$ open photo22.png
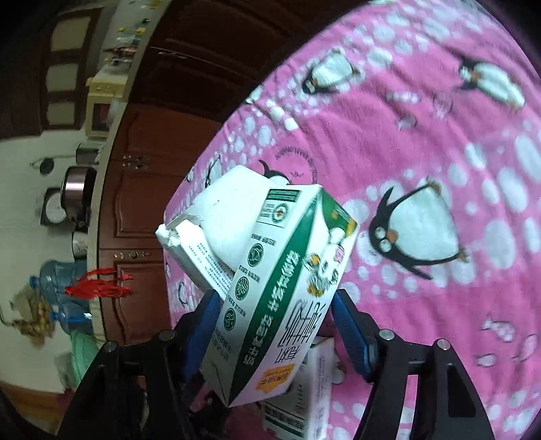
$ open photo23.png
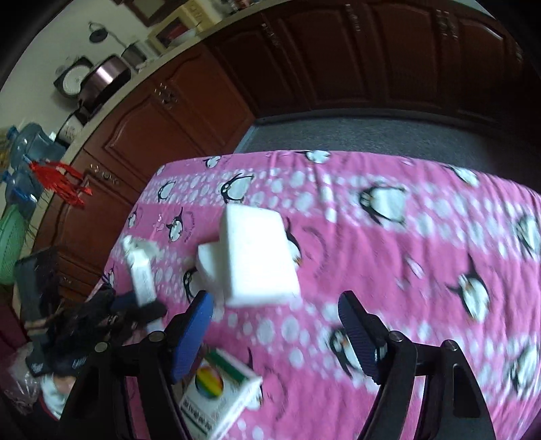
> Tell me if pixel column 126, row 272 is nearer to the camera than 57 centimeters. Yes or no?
Yes
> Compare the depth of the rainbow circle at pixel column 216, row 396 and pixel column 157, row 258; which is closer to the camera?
The rainbow circle at pixel column 216, row 396
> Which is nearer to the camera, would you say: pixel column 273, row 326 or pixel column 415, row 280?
Pixel column 415, row 280
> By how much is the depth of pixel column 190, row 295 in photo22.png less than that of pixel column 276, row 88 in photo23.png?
62 centimeters
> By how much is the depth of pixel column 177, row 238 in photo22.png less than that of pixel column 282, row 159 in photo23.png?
14 centimeters
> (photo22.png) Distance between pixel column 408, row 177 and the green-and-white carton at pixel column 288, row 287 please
9 centimeters
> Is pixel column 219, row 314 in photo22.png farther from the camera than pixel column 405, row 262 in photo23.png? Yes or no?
No
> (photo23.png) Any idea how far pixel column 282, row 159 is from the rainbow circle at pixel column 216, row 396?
29 centimeters
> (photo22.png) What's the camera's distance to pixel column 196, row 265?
13 centimeters
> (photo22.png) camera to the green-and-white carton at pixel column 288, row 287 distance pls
9 centimeters
